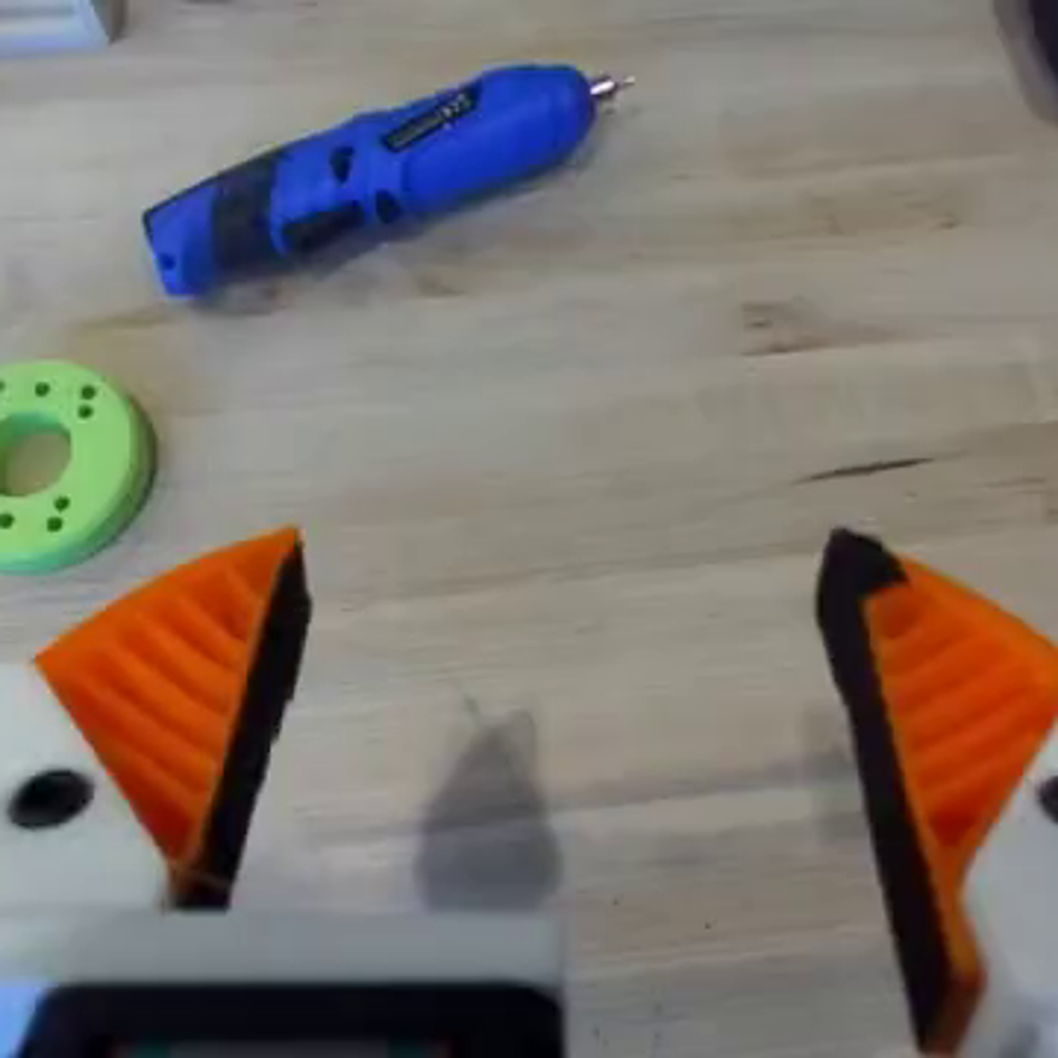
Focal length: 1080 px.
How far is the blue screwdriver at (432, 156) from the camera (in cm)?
48.5
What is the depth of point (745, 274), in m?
0.480
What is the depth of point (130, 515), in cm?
43.4
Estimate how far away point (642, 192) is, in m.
0.497
